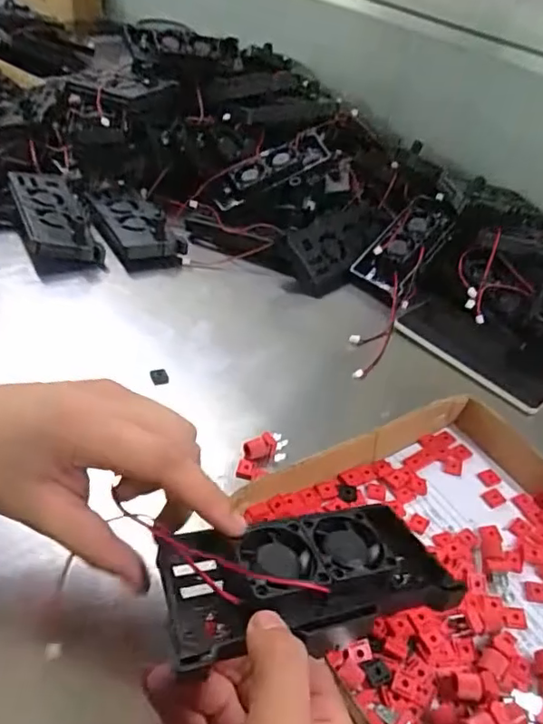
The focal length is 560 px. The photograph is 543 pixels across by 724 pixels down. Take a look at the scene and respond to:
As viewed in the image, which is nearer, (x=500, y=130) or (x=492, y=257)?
(x=492, y=257)

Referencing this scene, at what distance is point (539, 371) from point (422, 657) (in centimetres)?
34.2

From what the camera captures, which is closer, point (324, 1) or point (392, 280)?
point (392, 280)

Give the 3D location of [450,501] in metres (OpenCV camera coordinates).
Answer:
(0.132, 0.104, 0.403)

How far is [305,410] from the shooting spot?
53.7cm

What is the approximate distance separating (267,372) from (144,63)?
1.506 feet

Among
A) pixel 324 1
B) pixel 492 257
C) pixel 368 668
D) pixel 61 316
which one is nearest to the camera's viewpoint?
pixel 368 668

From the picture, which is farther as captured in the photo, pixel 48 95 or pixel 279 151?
pixel 48 95

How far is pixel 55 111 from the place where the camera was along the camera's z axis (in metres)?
0.747

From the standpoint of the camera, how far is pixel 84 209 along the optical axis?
638mm

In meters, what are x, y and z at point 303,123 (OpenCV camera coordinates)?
(0.041, -0.296, 0.744)

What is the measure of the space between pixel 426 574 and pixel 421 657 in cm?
6.5

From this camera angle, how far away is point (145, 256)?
624 millimetres

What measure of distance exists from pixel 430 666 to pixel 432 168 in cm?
56.8

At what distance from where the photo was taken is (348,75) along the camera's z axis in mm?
932

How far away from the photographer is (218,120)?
2.376 ft

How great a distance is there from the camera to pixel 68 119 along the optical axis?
0.731 metres

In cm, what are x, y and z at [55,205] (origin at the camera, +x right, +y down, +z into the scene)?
(-23.2, -16.6, 63.5)

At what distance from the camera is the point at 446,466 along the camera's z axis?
428 mm

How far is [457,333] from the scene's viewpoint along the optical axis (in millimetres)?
582

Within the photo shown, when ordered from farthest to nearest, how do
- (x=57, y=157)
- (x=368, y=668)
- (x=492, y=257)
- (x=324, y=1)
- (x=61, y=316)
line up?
1. (x=324, y=1)
2. (x=57, y=157)
3. (x=492, y=257)
4. (x=61, y=316)
5. (x=368, y=668)

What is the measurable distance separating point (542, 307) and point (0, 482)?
52.1 cm

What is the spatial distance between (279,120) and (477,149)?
288 millimetres
